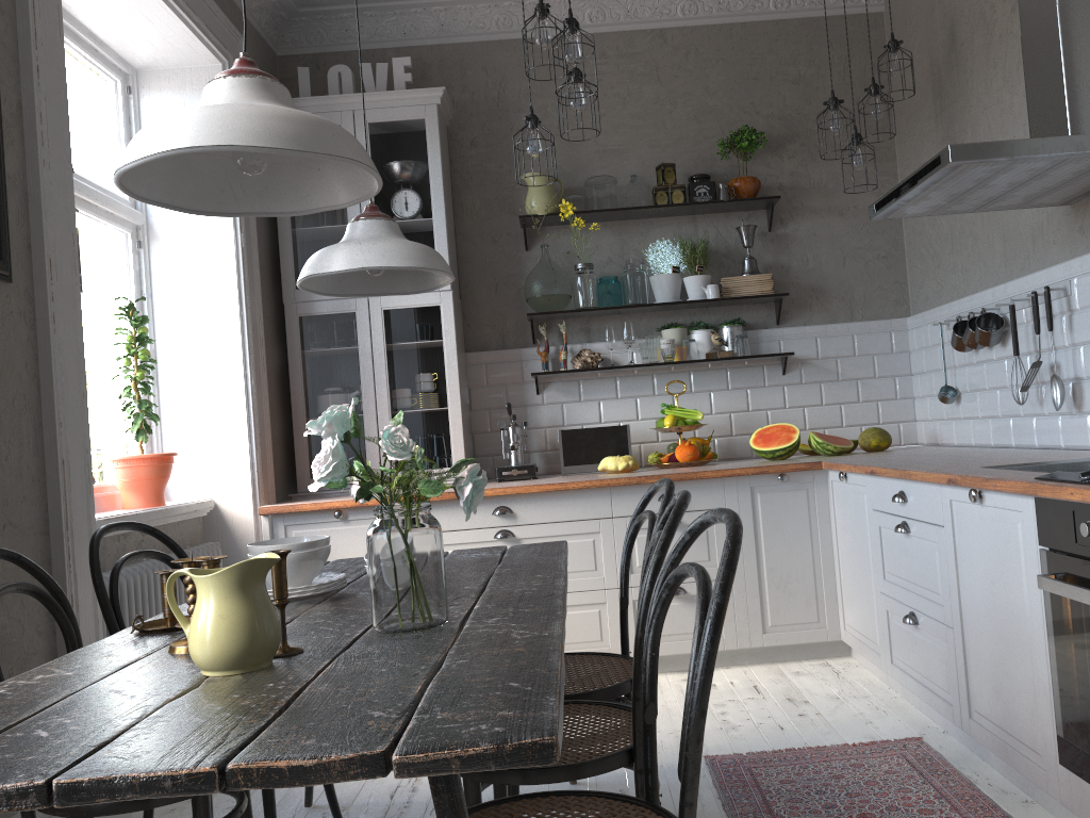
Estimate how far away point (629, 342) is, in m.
4.675
